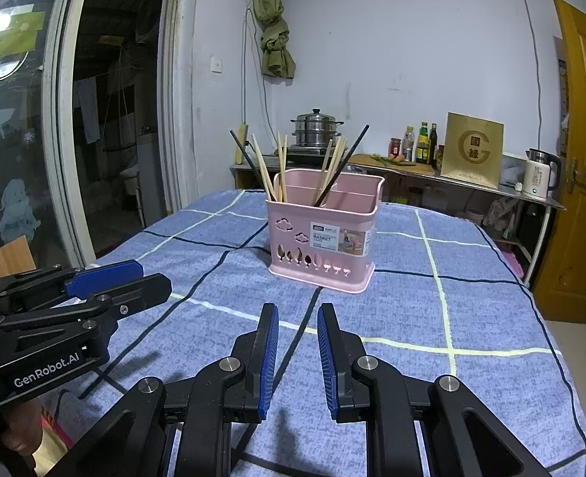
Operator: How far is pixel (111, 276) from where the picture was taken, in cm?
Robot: around 15.0 centimetres
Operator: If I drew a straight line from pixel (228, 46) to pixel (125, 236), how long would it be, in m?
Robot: around 1.905 metres
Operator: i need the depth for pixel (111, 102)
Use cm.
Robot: around 233.5 centimetres
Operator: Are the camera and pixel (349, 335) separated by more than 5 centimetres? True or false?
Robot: true
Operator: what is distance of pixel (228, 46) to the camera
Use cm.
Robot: around 119.6 centimetres
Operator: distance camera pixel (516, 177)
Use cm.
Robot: around 105.4 centimetres
